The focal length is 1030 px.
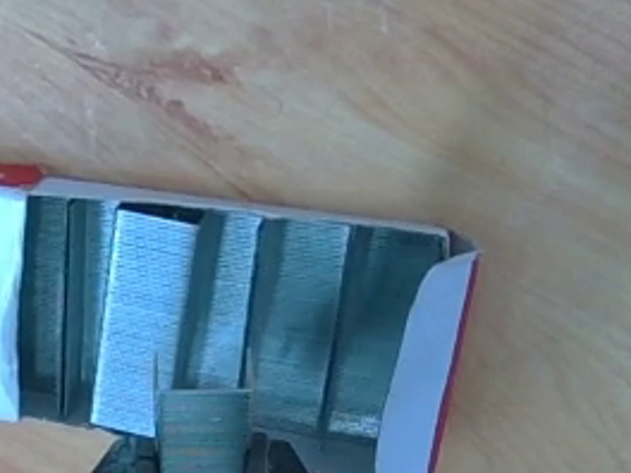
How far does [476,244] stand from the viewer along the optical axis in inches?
5.90

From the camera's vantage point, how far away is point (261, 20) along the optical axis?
0.146 meters

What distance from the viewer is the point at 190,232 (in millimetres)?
147

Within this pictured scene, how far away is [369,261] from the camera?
14.6cm

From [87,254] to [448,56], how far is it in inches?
2.27

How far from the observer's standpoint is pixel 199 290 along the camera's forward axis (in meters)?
0.150

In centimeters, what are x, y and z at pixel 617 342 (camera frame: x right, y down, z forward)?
(4.3, 1.6, 15.5)

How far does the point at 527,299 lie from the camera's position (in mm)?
154

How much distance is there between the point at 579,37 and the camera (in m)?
0.143

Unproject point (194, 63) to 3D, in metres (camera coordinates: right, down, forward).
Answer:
(-0.018, -0.024, 0.148)

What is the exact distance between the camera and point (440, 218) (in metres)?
0.151

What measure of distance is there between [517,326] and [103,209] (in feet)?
0.207

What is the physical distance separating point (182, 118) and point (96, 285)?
0.027 m

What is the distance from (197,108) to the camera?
0.493 feet

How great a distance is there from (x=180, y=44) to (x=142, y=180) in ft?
0.069

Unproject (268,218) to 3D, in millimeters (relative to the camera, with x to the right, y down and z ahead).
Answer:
(-7, -2, 148)

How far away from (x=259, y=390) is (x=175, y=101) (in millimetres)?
44
